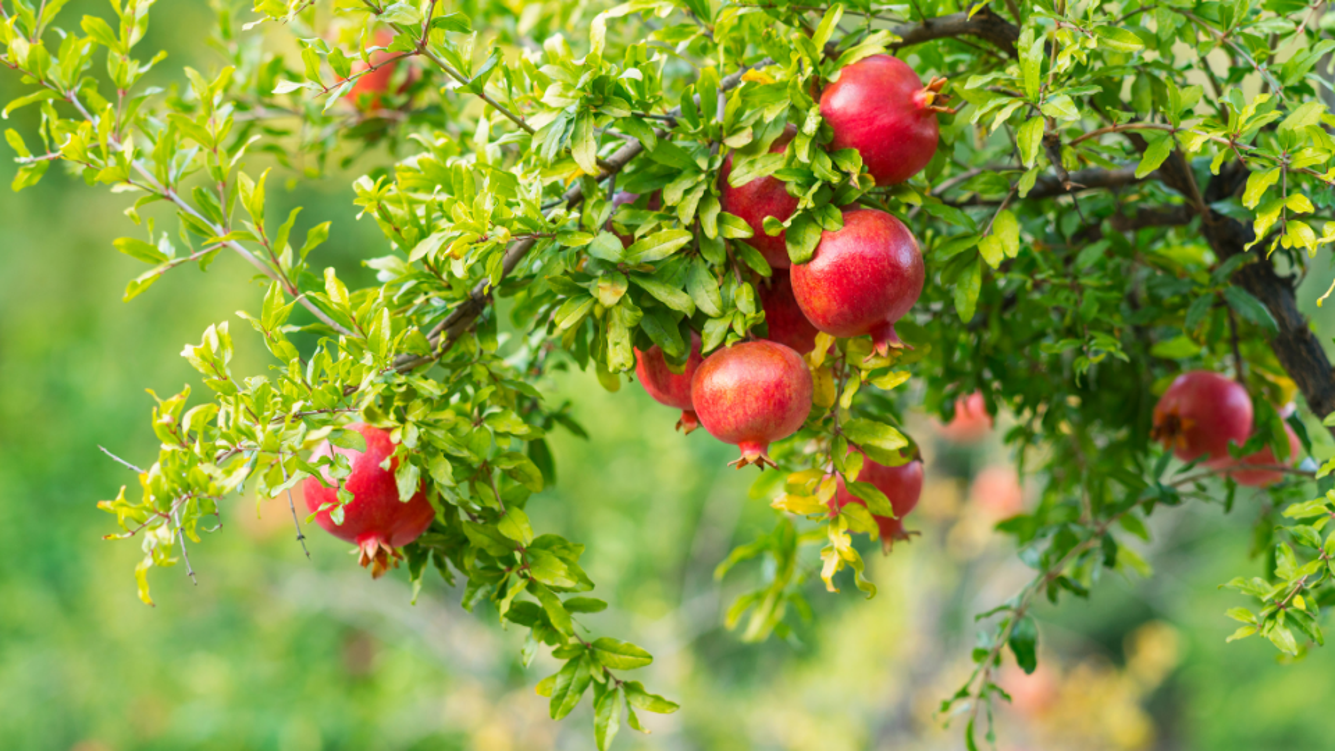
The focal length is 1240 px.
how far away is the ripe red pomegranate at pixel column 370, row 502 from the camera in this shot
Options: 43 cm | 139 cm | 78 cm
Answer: 78 cm
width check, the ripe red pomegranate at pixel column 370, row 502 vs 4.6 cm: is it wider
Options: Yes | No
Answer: Yes
